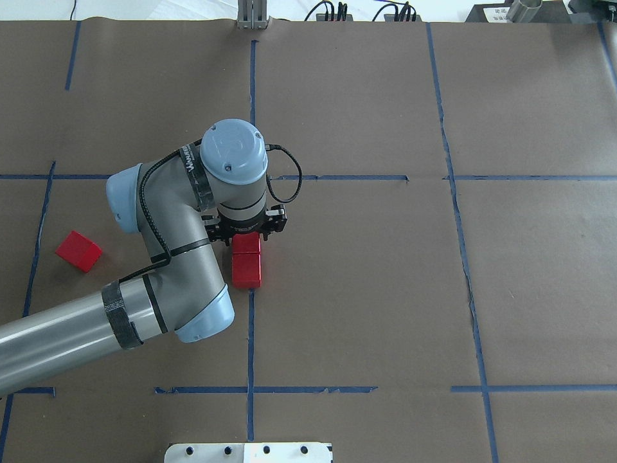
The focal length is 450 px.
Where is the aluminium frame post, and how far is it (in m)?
(250, 14), 0.992 m
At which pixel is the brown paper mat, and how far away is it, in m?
(472, 263), 0.835 m
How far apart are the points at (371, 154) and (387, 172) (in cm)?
5.3
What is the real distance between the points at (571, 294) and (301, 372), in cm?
51.4
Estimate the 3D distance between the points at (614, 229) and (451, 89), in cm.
41.9
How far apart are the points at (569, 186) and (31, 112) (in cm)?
110.9
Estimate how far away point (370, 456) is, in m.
0.721
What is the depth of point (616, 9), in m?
1.172
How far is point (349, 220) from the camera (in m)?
0.866
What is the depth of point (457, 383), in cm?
76.1
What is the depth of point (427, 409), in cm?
74.9
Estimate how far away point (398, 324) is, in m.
0.797
